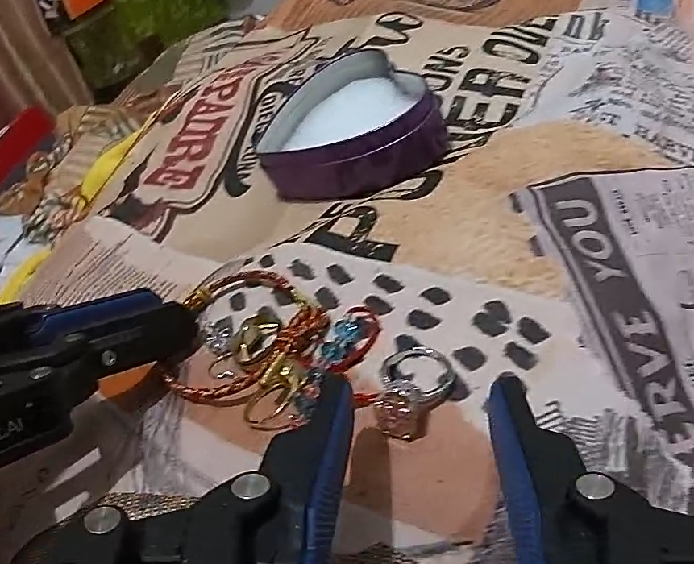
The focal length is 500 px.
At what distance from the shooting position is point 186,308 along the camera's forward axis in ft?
0.583

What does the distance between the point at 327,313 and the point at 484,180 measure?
0.086m

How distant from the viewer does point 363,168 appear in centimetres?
24.3

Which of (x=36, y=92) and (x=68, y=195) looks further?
(x=36, y=92)

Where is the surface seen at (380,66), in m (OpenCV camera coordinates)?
(0.017, -0.131, 0.283)

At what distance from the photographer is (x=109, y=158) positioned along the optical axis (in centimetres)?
52.9

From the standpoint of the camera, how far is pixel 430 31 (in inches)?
15.31

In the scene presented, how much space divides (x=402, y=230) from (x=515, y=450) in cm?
11.5

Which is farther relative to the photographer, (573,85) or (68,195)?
(68,195)

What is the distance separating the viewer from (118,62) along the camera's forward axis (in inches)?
57.51

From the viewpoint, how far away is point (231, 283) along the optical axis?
0.197 metres

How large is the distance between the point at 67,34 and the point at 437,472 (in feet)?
6.090

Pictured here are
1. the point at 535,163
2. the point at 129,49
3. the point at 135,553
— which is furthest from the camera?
the point at 129,49

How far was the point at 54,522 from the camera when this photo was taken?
124 millimetres

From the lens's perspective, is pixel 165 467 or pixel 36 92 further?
pixel 36 92

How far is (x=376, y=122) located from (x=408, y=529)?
20.3cm

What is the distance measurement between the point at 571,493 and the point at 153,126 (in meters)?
0.417

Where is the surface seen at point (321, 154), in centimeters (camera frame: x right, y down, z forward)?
(-1.4, -6.3, 24.1)

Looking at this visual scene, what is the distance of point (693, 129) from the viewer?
0.205 metres

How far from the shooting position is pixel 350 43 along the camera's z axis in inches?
16.48

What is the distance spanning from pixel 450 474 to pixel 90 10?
5.591 feet

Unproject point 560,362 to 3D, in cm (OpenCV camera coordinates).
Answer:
(6.2, 2.4, 13.6)

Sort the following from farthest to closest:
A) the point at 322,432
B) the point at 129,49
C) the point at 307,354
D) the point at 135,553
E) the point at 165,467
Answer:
the point at 129,49
the point at 307,354
the point at 165,467
the point at 322,432
the point at 135,553
